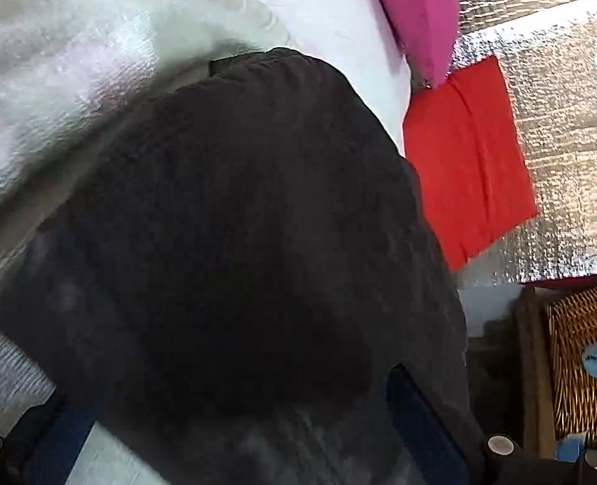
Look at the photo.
**distance the surface at x=458, y=145 and the surface at x=487, y=333
1: 1208 mm
2: 683 mm**
2

**From the camera's point of view, which is nearer: the surface at x=458, y=145 or the surface at x=56, y=419?
1: the surface at x=56, y=419
2: the surface at x=458, y=145**
1

**What is the depth value of the surface at x=549, y=333?
1: 768 mm
2: 451 mm**
1

**how far is the surface at x=552, y=123 from the surface at x=503, y=84 in real life
1: 154 mm
2: 233 mm
3: 351 mm**
1

**Give me the depth of the surface at x=493, y=146.
1: 423 mm
2: 732 mm**
2

